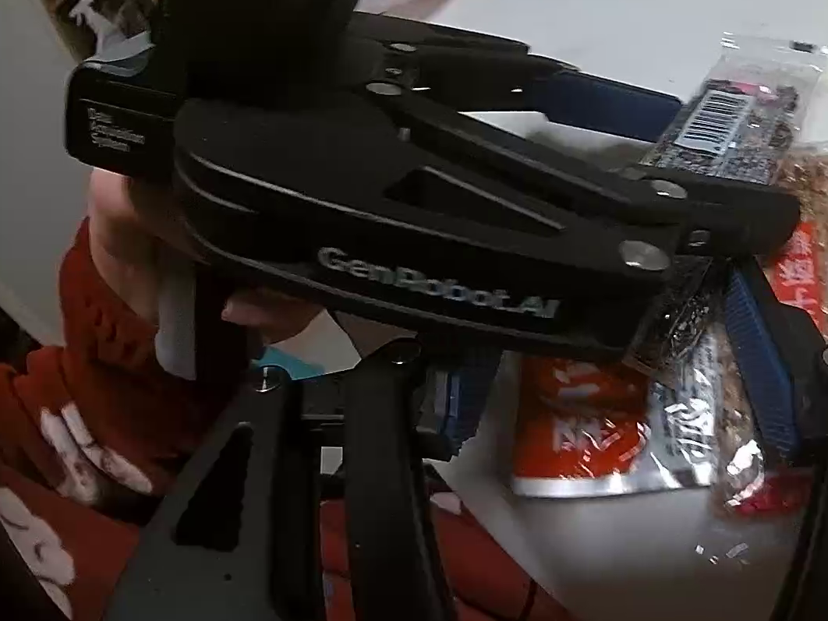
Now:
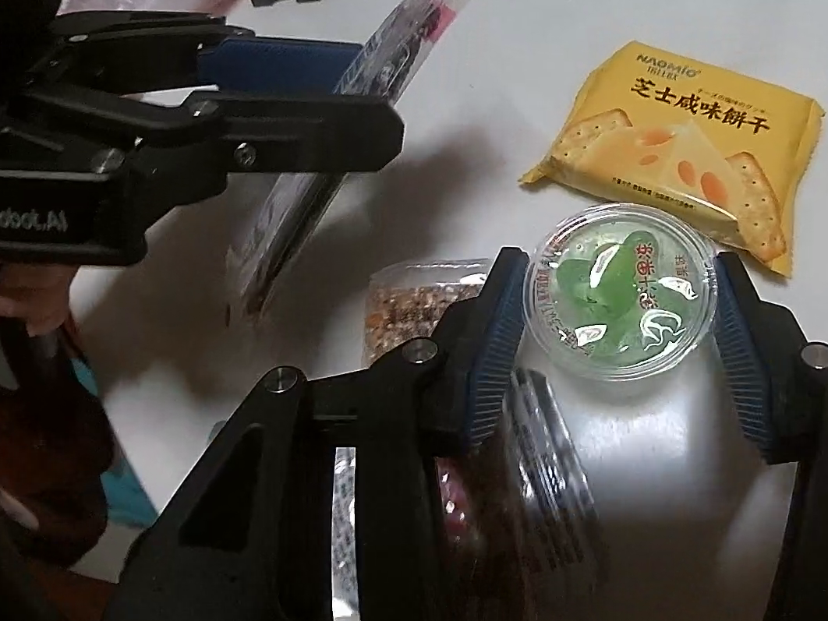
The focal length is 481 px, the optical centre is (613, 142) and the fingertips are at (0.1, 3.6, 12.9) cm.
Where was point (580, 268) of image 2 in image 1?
out of view
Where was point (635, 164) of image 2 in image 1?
out of view
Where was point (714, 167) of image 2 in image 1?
out of view
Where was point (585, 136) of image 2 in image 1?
out of view
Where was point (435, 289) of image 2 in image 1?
[805, 158]
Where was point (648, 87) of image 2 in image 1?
out of view
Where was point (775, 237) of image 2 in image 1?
out of view
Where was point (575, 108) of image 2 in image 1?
out of view
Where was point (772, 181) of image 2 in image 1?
out of view
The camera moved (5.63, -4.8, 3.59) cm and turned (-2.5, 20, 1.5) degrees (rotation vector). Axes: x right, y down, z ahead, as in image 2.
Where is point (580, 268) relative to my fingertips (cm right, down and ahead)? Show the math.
Same point in image 1: out of view, so can't triangulate
Estimated depth ≈ 11.2 cm
Right of the camera = (x − centre x) × depth ÷ focal length = (580 − 613) × 11.2 ÷ 481 = -0.8 cm
Down from the camera = (y − centre y) × depth ÷ focal length = (268 − 142) × 11.2 ÷ 481 = 2.9 cm
Offset = (right, down, depth) − fingertips = (-0.8, 2.9, 11.2) − (0.1, 3.6, 12.9) = (-0.9, -0.7, -1.7) cm
Between the fingers? maybe
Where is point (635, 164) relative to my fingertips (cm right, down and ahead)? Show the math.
Same point in image 1: out of view, so can't triangulate
Estimated depth ≈ 15.6 cm
Right of the camera = (x − centre x) × depth ÷ focal length = (635 − 613) × 15.6 ÷ 481 = 0.7 cm
Down from the camera = (y − centre y) × depth ÷ focal length = (164 − 142) × 15.6 ÷ 481 = 0.7 cm
Offset = (right, down, depth) − fingertips = (0.7, 0.7, 15.6) − (0.1, 3.6, 12.9) = (0.6, -2.9, 2.7) cm
Between the fingers? no
